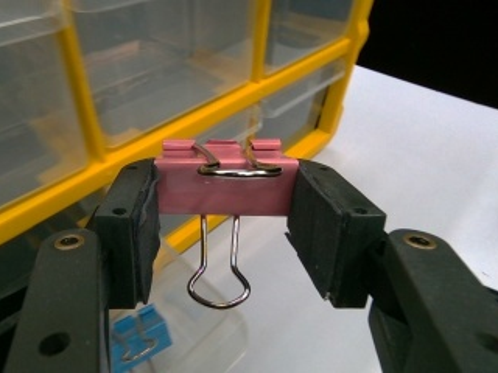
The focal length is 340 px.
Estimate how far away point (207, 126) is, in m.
0.210
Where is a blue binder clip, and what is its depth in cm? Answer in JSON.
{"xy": [145, 336], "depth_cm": 17.7}
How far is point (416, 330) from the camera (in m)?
0.055
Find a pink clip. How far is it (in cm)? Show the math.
Position in the image: (193, 193)
Edges: (161, 177), (294, 177)
Span in pixels = 294 - 161 = 133 px
True span ≈ 3.9 cm
Distance from the camera = focal length * true span / span in pixels = 340 * 3.9 / 133 = 10.0 cm
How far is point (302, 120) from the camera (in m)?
0.320
